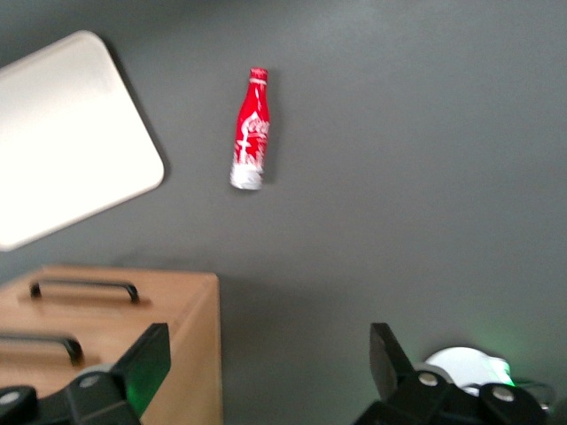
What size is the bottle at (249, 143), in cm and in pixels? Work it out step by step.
True size: about 18.5 cm
Edges: (245, 188), (258, 68)
Size in the image = sqrt((258 - 245)^2 + (188 - 68)^2) = 121 px
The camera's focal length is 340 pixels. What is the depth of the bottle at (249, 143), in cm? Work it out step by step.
Depth = focal length * true size / size in the image = 340 * 18.5 / 121 = 52.0 cm
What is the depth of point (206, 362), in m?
0.576
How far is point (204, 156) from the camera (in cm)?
58.4
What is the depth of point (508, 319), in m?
0.641
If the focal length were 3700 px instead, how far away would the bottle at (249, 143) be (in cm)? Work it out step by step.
Depth = focal length * true size / size in the image = 3700 * 18.5 / 121 = 565.7 cm
